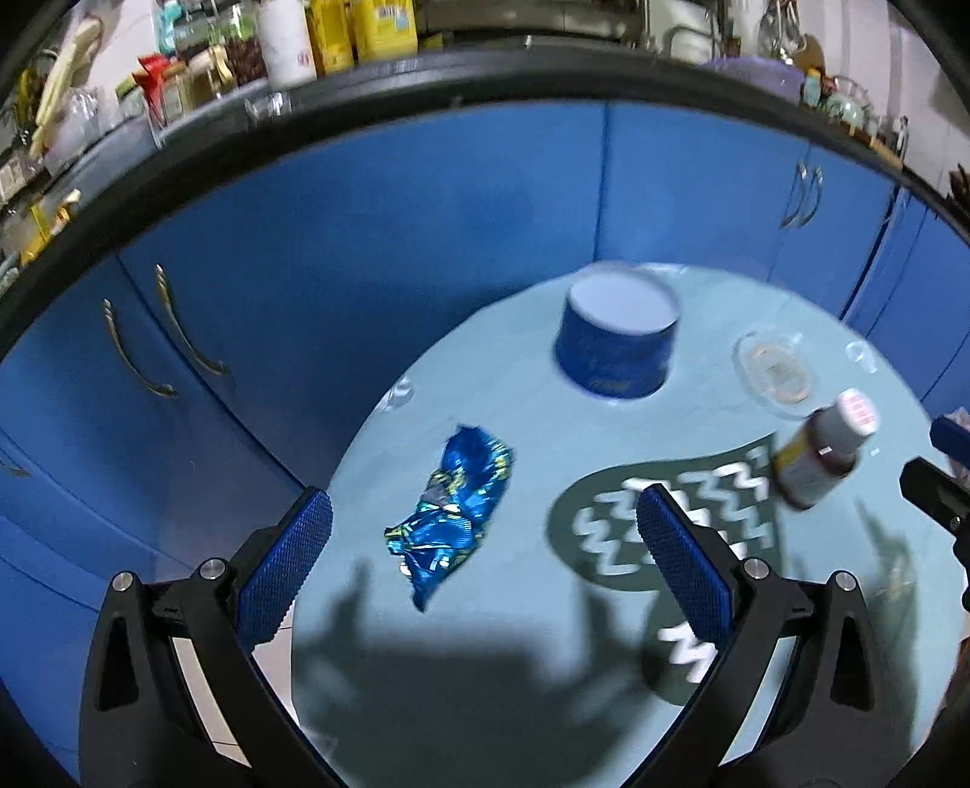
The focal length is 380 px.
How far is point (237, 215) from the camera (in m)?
0.179
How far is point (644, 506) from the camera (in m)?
0.104
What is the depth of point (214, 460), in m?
0.323
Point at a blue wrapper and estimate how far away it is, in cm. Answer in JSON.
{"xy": [436, 540], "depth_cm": 15.3}
